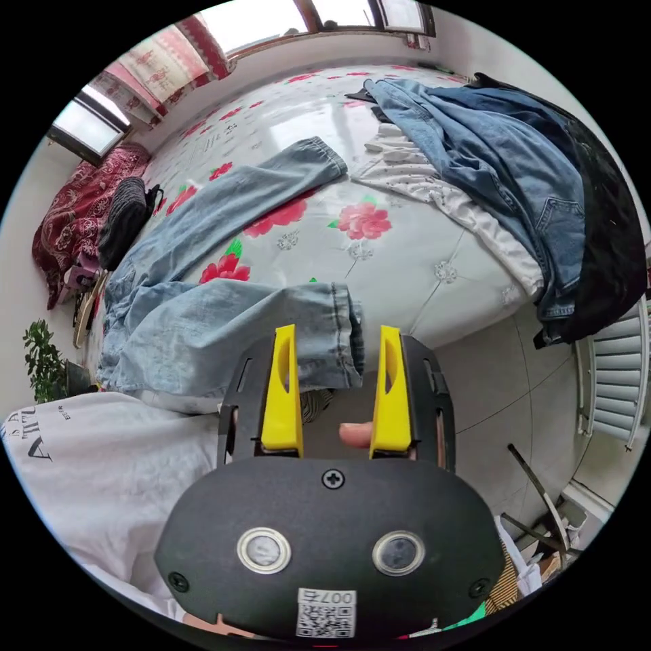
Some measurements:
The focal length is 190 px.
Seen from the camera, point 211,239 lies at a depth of 339mm.
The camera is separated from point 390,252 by 256mm.
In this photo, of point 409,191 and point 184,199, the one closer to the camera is point 409,191.
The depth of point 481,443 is 827mm.
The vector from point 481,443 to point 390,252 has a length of 1322mm.
